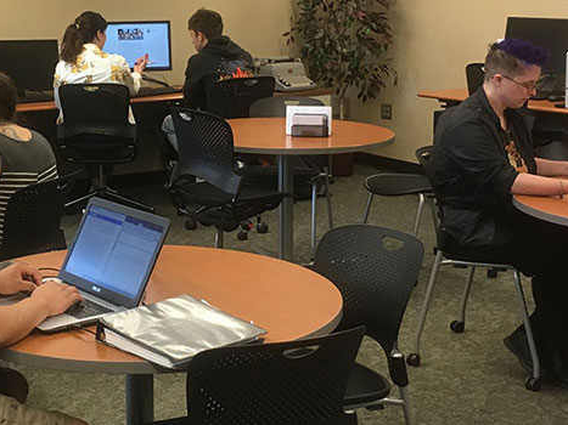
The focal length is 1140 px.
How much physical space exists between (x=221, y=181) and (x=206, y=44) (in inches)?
78.7

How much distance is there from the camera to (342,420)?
7.76ft

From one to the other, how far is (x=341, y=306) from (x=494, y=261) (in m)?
1.54

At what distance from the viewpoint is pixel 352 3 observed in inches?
309

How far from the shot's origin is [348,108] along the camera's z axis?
8.53m

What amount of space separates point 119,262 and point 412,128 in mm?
5888

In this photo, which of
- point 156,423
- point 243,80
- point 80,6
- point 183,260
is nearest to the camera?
point 156,423

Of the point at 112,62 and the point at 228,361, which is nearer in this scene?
the point at 228,361

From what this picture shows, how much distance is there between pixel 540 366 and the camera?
407 cm

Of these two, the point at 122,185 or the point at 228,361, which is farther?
the point at 122,185

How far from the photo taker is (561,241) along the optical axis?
3.94 m

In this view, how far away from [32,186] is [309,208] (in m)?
3.56

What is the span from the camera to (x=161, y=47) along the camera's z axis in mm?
7613

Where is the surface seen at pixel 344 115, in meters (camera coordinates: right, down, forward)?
(0.43, -0.70, 8.43)

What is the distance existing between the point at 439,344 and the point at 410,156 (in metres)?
3.91

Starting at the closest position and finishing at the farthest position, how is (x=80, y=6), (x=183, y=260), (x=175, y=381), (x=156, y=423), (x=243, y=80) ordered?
(x=156, y=423)
(x=183, y=260)
(x=175, y=381)
(x=243, y=80)
(x=80, y=6)

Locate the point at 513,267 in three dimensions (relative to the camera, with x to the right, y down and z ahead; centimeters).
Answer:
(76, 19, 398)

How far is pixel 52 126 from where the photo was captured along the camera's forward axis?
6995 mm

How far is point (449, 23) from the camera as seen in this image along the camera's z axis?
25.4 ft

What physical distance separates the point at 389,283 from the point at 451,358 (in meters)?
1.41

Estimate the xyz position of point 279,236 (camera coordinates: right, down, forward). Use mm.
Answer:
(-25, 111, 5376)

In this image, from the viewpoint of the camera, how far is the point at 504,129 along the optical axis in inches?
157

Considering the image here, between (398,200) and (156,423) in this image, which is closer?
(156,423)
